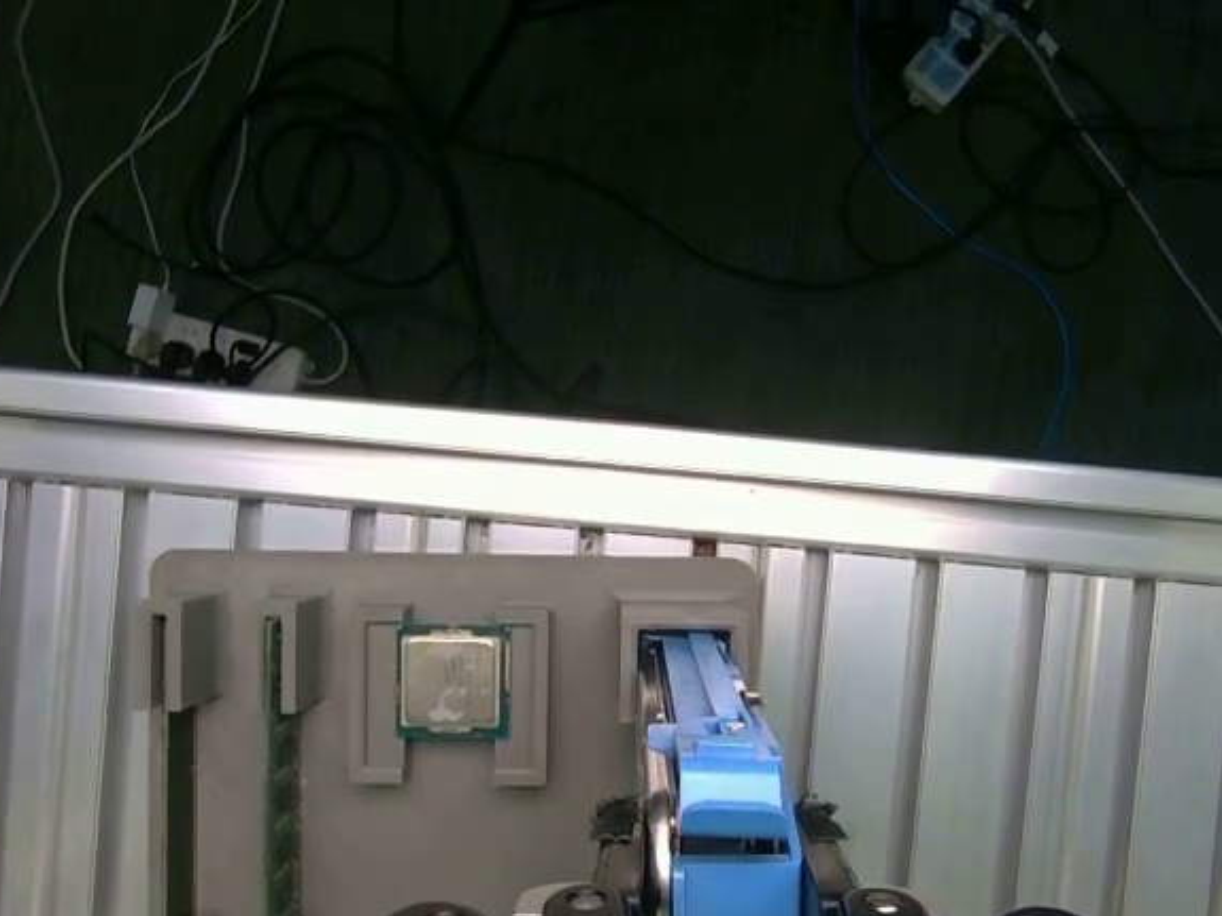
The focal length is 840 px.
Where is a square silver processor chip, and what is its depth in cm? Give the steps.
Location: (451, 668)
Endpoints: (400, 681), (506, 681)
Apparent size = 506 − 400 = 106 px
True size ≈ 3.5 cm
Distance from the camera = focal length × true size ÷ apparent size = 840 × 3.5 ÷ 106 = 27.7 cm
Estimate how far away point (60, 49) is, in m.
1.102
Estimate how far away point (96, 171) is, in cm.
110.6
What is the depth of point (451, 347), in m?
1.109
